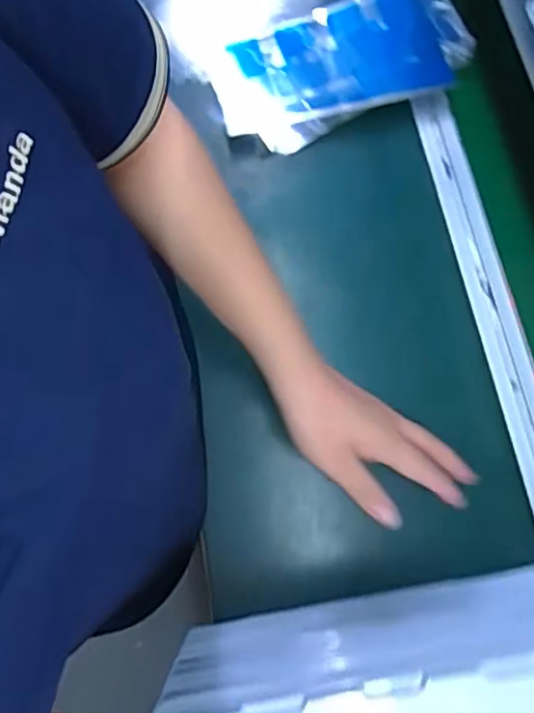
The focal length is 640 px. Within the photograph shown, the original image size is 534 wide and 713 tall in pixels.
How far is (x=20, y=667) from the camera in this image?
267 mm

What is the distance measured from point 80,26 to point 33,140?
0.068 m

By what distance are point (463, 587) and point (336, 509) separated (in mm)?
118

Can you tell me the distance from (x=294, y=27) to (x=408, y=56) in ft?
0.422

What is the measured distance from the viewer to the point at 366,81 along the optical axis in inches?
25.47

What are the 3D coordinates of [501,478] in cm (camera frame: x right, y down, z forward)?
(21.2, 9.5, 65.1)

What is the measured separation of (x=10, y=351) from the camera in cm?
22.0

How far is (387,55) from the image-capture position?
64.8 centimetres

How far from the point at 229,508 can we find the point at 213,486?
0.024 meters

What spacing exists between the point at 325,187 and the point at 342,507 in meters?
0.315

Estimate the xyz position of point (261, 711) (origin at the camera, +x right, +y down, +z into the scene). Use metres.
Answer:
(-0.006, 0.191, 0.441)

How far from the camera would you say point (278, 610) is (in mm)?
634

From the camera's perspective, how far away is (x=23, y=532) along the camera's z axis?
0.808 ft

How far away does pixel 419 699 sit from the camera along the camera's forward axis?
0.435 metres

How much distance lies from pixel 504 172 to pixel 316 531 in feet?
1.483

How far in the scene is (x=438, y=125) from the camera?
0.670 metres

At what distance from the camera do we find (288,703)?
17.46 inches

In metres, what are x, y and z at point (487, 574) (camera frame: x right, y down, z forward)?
(0.186, 0.169, 0.633)
